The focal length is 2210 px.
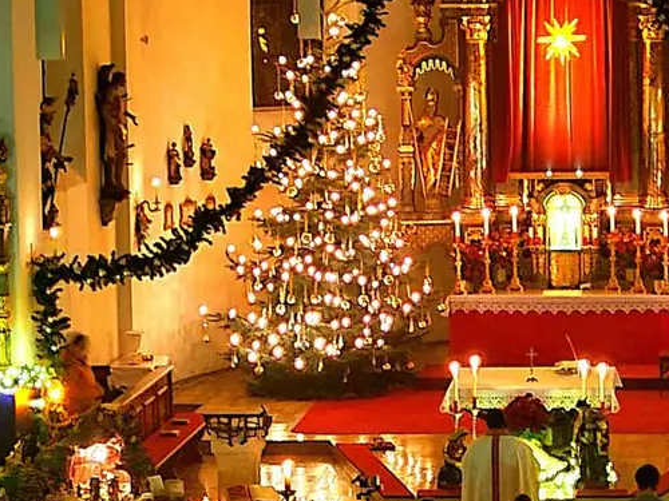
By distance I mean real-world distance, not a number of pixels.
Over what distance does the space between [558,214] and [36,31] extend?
385 inches

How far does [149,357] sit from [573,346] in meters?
4.88

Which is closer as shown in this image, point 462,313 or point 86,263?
point 86,263

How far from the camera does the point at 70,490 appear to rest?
15733 millimetres

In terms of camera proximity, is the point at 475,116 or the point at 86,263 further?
the point at 475,116

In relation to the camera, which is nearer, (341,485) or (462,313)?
(341,485)

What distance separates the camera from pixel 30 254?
17.5 metres

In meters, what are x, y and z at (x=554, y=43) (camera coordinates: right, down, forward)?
(2.49, -2.35, 24.93)

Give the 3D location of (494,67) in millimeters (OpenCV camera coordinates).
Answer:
(1815, -2086, 25116)

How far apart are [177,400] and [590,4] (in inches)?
260

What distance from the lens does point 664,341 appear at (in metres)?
23.6

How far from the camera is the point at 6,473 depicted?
15.7 metres

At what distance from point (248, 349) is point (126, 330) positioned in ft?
6.06

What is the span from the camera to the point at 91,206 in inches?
796

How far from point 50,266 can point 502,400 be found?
405 centimetres

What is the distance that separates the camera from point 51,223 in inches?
717

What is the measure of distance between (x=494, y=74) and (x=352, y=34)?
984 centimetres

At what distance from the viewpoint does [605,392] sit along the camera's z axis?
18840 millimetres

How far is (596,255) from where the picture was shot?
24.4 metres

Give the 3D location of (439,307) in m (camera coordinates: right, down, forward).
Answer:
(1.21, 0.66, 25.48)

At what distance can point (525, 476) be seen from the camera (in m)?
13.9
